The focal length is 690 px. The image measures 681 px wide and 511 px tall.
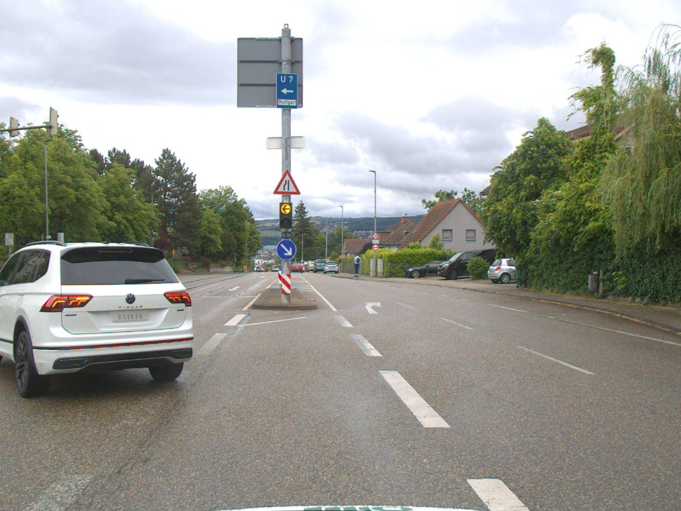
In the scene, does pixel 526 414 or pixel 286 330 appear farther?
pixel 286 330

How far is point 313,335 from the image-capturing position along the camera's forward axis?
13.1 metres

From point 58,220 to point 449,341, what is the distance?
1881 inches

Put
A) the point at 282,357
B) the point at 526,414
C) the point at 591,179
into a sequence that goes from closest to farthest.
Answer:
the point at 526,414, the point at 282,357, the point at 591,179

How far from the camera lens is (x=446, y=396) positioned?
758cm

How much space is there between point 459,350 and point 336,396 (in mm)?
4201

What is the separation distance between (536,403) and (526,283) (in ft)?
92.8

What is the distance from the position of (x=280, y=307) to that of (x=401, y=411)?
13455 millimetres

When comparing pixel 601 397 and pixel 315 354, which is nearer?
pixel 601 397

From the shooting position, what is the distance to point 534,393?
7.86m

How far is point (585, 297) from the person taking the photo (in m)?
26.2

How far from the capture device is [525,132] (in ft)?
114

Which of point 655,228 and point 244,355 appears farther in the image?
point 655,228

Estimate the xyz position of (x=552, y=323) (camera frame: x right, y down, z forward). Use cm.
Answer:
(509, 156, 1663)

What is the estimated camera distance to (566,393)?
7.93m

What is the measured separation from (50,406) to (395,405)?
353cm

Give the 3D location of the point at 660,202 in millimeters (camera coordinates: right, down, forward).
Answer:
(8542, -1340, 18589)

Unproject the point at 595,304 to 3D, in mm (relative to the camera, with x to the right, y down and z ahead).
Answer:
(8457, 1551, 23063)

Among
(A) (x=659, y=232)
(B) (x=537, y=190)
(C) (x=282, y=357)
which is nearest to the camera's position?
(C) (x=282, y=357)

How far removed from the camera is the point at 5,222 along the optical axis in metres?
42.4

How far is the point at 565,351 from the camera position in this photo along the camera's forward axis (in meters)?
11.5

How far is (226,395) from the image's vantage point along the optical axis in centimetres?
740

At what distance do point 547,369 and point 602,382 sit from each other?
1013 mm
